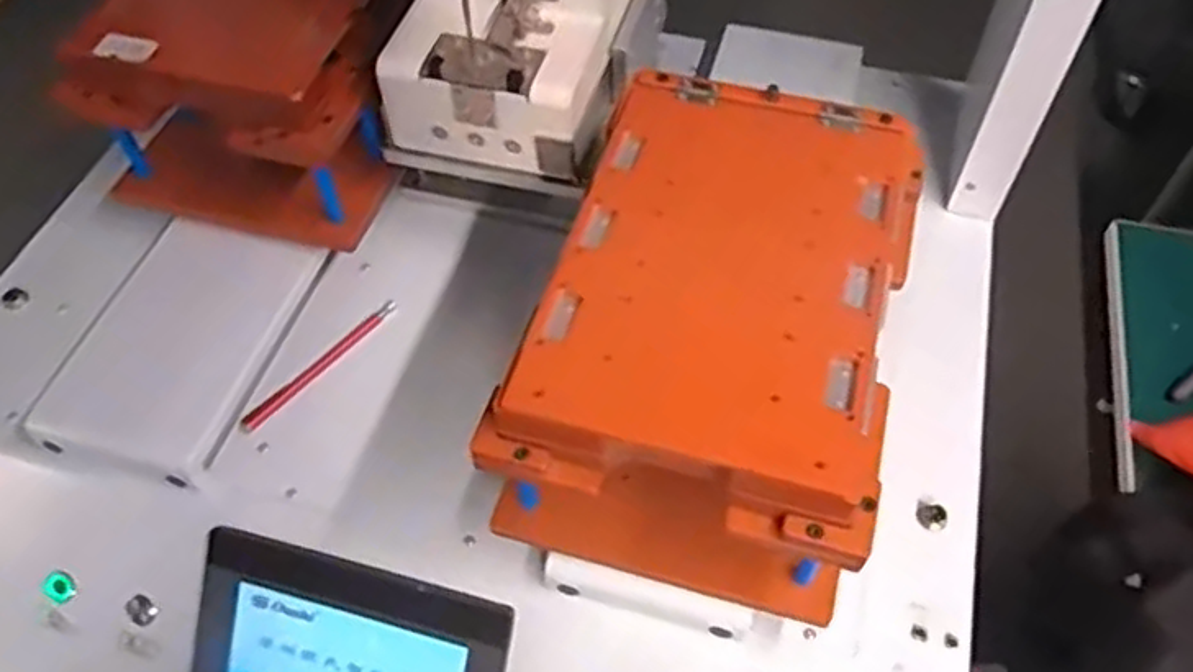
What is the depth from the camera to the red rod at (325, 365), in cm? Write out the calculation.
Edges: (242, 429), (396, 304)
Real size parallel to the image plane ≈ 13.8 cm
Size in pixels = √((396 − 242)² + (429 − 304)²) = 198 px
Focal length ≈ 930 px
Distance from the camera = focal length × real size ÷ size in pixels = 930 × 13.8 ÷ 198 = 64.8 cm
